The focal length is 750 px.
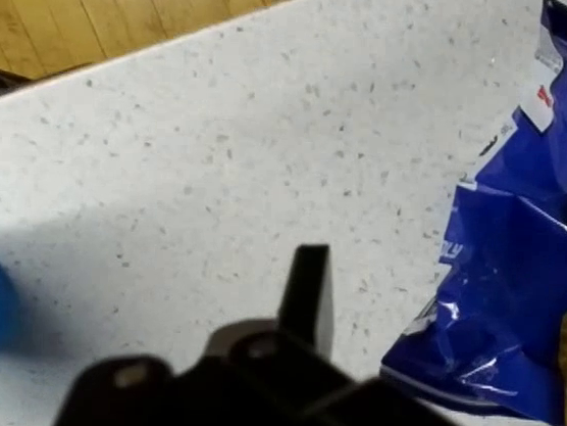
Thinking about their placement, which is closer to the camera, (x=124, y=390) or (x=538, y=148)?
(x=124, y=390)

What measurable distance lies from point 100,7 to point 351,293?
107.3cm

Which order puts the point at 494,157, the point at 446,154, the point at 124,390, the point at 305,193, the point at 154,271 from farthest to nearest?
1. the point at 154,271
2. the point at 305,193
3. the point at 446,154
4. the point at 494,157
5. the point at 124,390

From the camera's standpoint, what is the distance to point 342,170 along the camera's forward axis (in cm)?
27.6

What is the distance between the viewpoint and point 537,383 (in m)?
0.22

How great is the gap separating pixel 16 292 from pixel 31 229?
32 mm

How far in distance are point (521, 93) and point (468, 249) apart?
5.8 cm

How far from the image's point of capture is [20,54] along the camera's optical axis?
1331 millimetres

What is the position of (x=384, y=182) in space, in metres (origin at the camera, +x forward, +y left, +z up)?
(0.273, -0.038, 0.011)

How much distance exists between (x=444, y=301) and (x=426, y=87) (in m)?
0.07

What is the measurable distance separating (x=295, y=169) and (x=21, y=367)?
0.539 feet

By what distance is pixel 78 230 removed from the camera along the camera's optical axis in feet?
1.05

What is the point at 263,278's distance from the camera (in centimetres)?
30.2

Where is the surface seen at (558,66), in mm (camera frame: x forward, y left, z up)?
(220, -84, 45)

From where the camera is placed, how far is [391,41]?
25.3cm

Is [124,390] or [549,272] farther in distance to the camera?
[549,272]

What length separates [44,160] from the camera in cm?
31.2

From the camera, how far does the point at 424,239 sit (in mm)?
276

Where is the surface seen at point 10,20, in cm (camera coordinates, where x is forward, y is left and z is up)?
(130.6, 44.3, 31.8)

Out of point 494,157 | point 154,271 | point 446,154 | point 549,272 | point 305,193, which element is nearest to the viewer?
point 549,272

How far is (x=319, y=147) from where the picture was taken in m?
0.28

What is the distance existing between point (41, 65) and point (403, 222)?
1175mm

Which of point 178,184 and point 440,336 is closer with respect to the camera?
point 440,336
